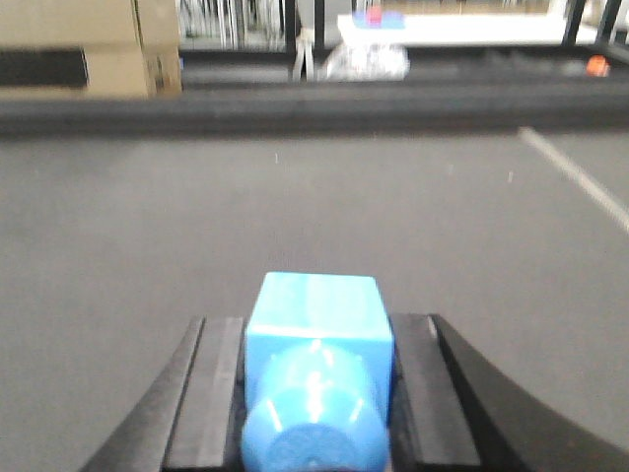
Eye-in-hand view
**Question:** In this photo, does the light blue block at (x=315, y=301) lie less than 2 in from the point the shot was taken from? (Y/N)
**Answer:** N

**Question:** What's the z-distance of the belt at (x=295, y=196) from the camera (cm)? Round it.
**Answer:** 73 cm

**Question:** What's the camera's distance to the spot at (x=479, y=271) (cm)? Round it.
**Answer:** 57 cm

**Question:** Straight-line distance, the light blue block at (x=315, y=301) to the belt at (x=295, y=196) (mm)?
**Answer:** 625 mm

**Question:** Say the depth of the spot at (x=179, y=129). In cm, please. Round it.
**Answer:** 92 cm

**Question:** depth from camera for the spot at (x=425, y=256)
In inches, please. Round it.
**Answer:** 24 in

